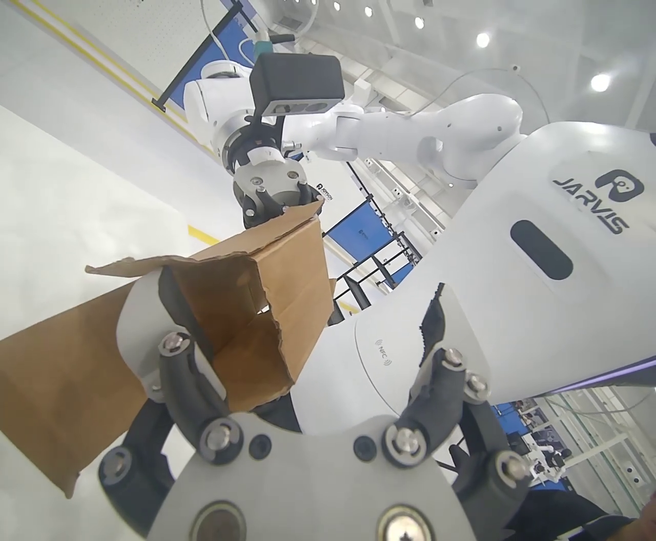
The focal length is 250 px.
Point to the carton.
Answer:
[46, 369]

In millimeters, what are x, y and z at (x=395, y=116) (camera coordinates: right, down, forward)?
(149, -286, 433)

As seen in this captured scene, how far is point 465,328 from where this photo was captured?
9.3 centimetres

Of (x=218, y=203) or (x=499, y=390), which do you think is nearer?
(x=499, y=390)

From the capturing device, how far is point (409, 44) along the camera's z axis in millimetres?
4633

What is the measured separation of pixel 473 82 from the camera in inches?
164.00

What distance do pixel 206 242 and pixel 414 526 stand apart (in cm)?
178.4

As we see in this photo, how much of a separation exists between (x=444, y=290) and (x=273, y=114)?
6.94 inches

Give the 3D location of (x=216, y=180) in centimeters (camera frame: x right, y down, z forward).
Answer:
(-94.4, -91.3, 234.7)

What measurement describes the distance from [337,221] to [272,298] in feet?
13.504

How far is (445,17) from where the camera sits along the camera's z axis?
11.990 ft

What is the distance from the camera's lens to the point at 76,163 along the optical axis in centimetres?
39.9

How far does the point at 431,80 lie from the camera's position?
15.530 feet

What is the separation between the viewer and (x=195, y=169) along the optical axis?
2145 mm

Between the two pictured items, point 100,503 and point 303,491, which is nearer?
point 303,491

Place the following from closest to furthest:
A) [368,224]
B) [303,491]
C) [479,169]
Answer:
[303,491]
[479,169]
[368,224]

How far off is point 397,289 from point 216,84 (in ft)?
1.226

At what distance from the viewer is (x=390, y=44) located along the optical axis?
4.934 m
